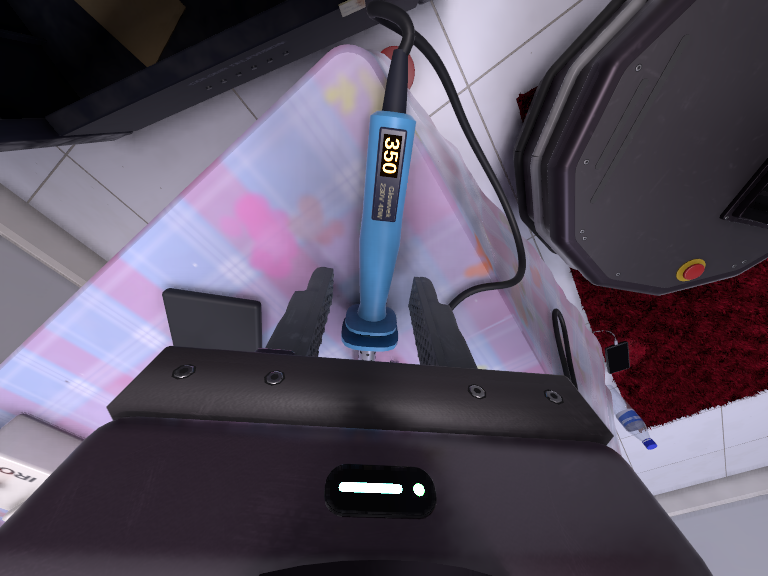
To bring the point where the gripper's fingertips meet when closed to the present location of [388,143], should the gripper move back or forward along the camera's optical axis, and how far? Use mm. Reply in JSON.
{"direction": "back", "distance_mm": 43}

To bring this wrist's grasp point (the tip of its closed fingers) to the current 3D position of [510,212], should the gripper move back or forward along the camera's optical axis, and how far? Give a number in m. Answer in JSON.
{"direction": "forward", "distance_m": 0.040}

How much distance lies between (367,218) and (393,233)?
0.049ft

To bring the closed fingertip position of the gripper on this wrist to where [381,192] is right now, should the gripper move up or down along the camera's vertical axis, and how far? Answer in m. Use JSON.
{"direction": "up", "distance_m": 0.044}

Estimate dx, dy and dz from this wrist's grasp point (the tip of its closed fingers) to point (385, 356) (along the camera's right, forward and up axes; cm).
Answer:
(0.8, 5.6, -5.4)

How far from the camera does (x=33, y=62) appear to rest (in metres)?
0.490

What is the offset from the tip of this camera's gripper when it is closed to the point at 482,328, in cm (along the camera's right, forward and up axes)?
(7.9, 4.3, -3.0)

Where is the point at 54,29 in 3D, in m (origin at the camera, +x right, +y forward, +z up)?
(-0.585, 0.499, 0.459)

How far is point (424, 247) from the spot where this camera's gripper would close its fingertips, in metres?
0.041

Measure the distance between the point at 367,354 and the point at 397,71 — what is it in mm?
150

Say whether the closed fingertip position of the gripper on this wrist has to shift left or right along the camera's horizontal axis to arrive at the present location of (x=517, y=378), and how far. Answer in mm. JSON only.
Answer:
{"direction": "right", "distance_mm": 44}

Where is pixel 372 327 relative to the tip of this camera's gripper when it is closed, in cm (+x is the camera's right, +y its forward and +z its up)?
(0.0, 0.2, -2.4)

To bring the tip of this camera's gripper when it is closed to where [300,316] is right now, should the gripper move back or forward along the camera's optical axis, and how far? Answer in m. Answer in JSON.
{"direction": "back", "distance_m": 0.052}

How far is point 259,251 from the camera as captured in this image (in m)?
0.171

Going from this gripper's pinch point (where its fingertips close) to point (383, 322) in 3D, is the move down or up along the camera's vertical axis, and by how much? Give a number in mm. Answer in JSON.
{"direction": "down", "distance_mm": 21}

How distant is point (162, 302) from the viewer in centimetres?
18.9

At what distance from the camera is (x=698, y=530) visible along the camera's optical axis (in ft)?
4.803

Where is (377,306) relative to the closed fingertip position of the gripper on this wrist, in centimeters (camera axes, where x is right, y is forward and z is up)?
(0.3, 0.1, -1.1)

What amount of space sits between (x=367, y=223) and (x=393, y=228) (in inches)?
0.52

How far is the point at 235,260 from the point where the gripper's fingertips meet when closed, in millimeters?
87
